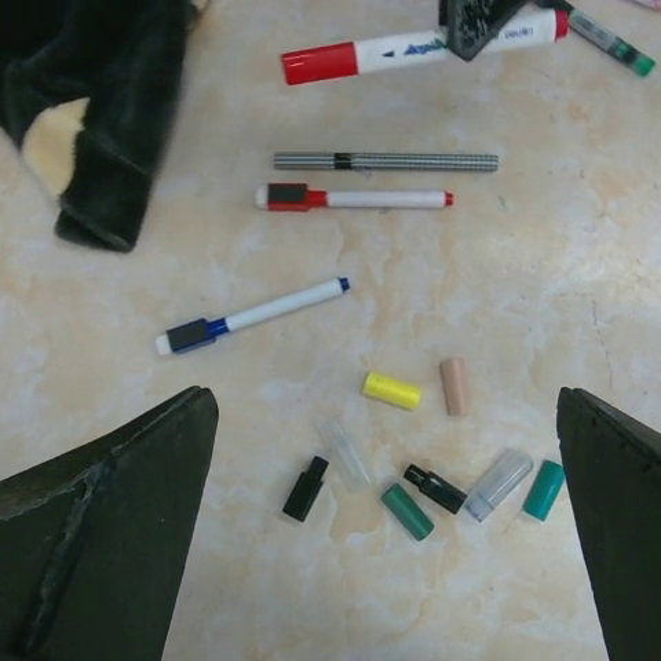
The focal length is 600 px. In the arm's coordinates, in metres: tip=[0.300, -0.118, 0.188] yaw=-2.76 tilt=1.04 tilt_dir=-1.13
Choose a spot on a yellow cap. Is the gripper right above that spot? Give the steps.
Yellow cap: at (384, 389)
Going straight down, the gripper lands at: (414, 421)
Error right in the image ≈ -0.015 m
Error up in the image ≈ 0.017 m
Image right, in the arm's axes = (cos(yaw), sin(yaw)) = (cos(-2.76), sin(-2.76)) = (-0.928, -0.372)
Image up, in the arm's axes = (-sin(yaw), cos(yaw)) = (0.372, -0.928)
Move = error right × image right + error up × image up = -0.015 × (-0.928, -0.372) + 0.017 × (0.372, -0.928) = (0.020, -0.010) m
Target = tip + move = (0.300, -0.118) + (0.020, -0.010) = (0.320, -0.128) m
Length of the move = √(0.020² + (-0.010)²) = 0.022 m
Lined up (within 0.02 m)? 0.022 ≥ 0.02, so no
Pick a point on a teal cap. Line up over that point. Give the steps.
Teal cap: at (397, 499)
Going straight down, the gripper lands at: (414, 421)
Error right in the image ≈ -0.009 m
Error up in the image ≈ -0.041 m
Image right, in the arm's axes = (cos(yaw), sin(yaw)) = (cos(-2.76), sin(-2.76)) = (-0.928, -0.372)
Image up, in the arm's axes = (-sin(yaw), cos(yaw)) = (0.372, -0.928)
Move = error right × image right + error up × image up = -0.009 × (-0.928, -0.372) + (-0.041) × (0.372, -0.928) = (-0.007, 0.041) m
Target = tip + move = (0.300, -0.118) + (-0.007, 0.041) = (0.293, -0.077) m
Length of the move = √((-0.007)² + 0.041²) = 0.042 m
Lined up before moving (within 0.02 m)? 0.042 ≥ 0.02, so no
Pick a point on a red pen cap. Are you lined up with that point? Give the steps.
Red pen cap: at (324, 62)
Going straight down, the gripper lands at: (414, 421)
Error right in the image ≈ -0.030 m
Error up in the image ≈ 0.138 m
Image right, in the arm's axes = (cos(yaw), sin(yaw)) = (cos(-2.76), sin(-2.76)) = (-0.928, -0.372)
Image up, in the arm's axes = (-sin(yaw), cos(yaw)) = (0.372, -0.928)
Move = error right × image right + error up × image up = -0.030 × (-0.928, -0.372) + 0.138 × (0.372, -0.928) = (0.079, -0.117) m
Target = tip + move = (0.300, -0.118) + (0.079, -0.117) = (0.379, -0.235) m
Length of the move = √(0.079² + (-0.117)²) = 0.141 m
Lined up (within 0.02 m)? 0.141 ≥ 0.02, so no
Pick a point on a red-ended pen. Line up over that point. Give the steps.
Red-ended pen: at (278, 196)
Going straight down, the gripper lands at: (414, 421)
Error right in the image ≈ -0.075 m
Error up in the image ≈ 0.125 m
Image right, in the arm's axes = (cos(yaw), sin(yaw)) = (cos(-2.76), sin(-2.76)) = (-0.928, -0.372)
Image up, in the arm's axes = (-sin(yaw), cos(yaw)) = (0.372, -0.928)
Move = error right × image right + error up × image up = -0.075 × (-0.928, -0.372) + 0.125 × (0.372, -0.928) = (0.116, -0.088) m
Target = tip + move = (0.300, -0.118) + (0.116, -0.088) = (0.416, -0.206) m
Length of the move = √(0.116² + (-0.088)²) = 0.146 m
Lined up before moving (within 0.02 m)? 0.146 ≥ 0.02, so no
